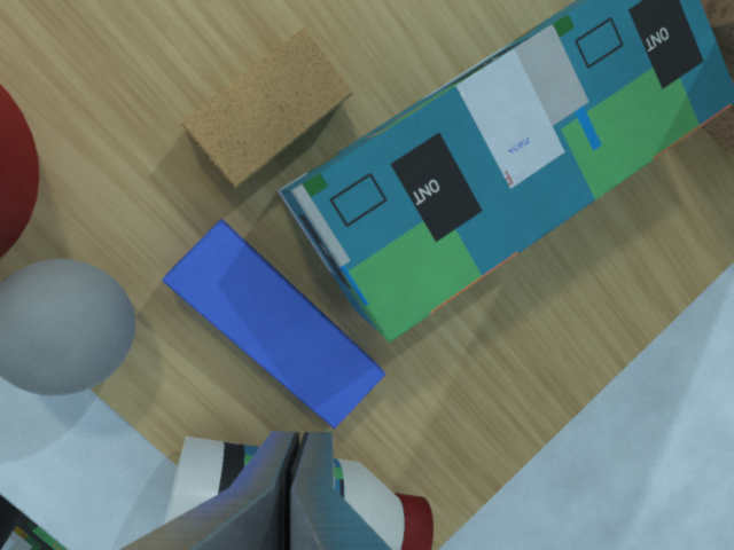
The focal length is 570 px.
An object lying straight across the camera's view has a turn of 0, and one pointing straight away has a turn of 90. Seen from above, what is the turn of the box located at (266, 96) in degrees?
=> 39°
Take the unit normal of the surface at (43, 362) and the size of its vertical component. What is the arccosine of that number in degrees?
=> 15°
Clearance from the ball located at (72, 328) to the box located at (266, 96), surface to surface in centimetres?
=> 6 cm
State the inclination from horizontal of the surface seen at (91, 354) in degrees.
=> 37°
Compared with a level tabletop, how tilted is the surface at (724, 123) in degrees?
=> 90°
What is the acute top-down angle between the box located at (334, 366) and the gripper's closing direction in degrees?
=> 45°
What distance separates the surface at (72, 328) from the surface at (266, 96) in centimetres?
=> 11 cm
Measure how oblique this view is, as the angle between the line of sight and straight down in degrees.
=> 16°
